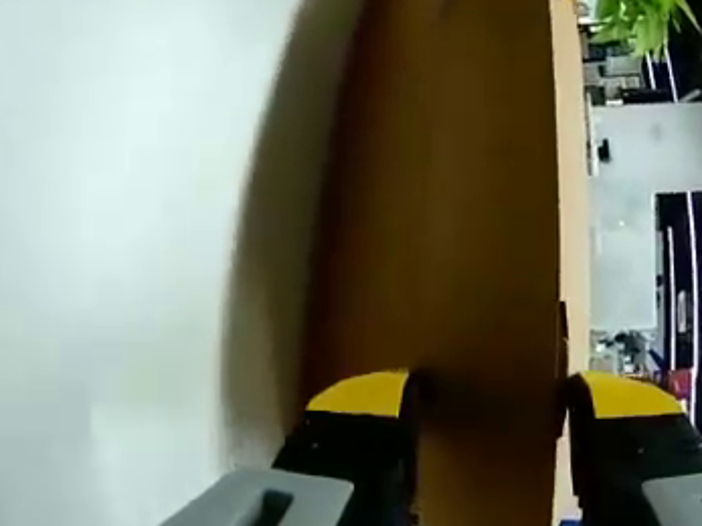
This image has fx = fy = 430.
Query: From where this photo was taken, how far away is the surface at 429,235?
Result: About 12.9 centimetres.
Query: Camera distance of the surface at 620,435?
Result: About 6.6 centimetres.
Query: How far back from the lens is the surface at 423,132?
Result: About 14.0 centimetres.
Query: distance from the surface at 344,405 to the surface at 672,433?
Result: About 7.1 centimetres.
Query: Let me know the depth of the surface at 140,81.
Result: About 10.7 centimetres.
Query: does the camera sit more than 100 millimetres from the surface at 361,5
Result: Yes.
